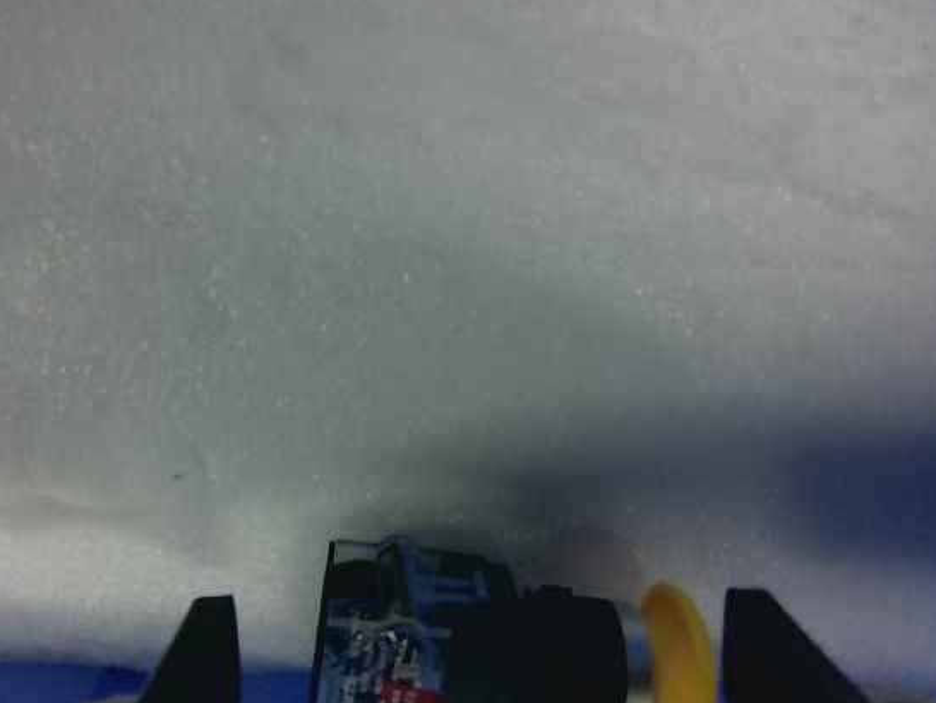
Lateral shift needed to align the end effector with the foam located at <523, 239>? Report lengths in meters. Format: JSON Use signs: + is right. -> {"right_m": 0.011}
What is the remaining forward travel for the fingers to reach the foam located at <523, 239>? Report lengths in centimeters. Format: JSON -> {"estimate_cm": 1.2}
